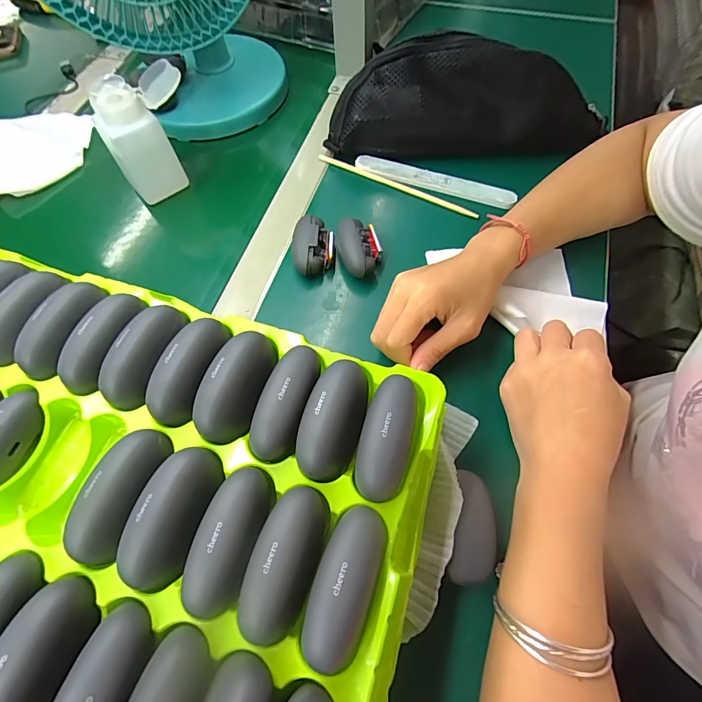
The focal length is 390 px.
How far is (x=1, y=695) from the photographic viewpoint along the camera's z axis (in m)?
0.16

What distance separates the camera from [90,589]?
0.629ft

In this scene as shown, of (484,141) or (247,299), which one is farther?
(484,141)

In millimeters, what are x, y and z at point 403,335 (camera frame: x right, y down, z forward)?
(39, -11, 289)

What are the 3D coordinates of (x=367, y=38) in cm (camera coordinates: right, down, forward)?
(2.3, -43.3, 54.2)

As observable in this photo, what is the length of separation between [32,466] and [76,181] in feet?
1.23

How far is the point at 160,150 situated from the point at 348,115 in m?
0.20

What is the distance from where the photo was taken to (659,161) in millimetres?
313

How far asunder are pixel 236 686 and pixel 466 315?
255 millimetres

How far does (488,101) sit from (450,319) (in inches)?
10.00

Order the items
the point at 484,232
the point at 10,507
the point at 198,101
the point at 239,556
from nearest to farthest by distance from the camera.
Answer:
the point at 239,556
the point at 10,507
the point at 484,232
the point at 198,101

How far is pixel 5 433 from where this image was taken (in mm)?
226

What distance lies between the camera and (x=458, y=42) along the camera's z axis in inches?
15.02

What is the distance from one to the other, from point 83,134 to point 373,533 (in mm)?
568

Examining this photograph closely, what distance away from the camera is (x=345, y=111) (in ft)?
1.33

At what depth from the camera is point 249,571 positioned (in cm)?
17.7

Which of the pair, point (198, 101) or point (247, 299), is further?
point (198, 101)

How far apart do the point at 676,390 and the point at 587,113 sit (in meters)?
0.30

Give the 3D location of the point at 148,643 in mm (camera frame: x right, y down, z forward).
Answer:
(-93, 135, 180)

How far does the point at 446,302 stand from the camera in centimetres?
28.9

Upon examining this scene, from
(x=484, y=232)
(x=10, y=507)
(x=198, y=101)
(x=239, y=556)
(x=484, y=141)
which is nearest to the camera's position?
(x=239, y=556)

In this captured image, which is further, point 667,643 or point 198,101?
point 198,101

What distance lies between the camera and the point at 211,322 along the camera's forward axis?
24.6cm
